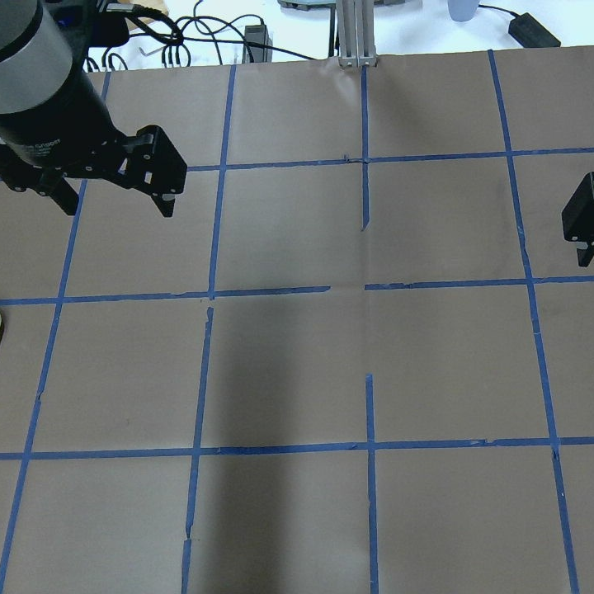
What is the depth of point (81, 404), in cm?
82.8
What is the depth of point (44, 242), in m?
0.949
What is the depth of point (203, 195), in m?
0.971
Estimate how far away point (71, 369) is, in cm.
85.9
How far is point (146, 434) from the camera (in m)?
0.805
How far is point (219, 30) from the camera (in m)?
1.227
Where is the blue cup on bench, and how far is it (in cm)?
(461, 11), 119.0 cm
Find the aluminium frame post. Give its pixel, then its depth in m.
(356, 18), 0.973 m
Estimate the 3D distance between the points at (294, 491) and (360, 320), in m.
0.258
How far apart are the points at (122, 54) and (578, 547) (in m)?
1.231
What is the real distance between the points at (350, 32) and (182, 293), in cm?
53.0
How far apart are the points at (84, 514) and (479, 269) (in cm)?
65.6
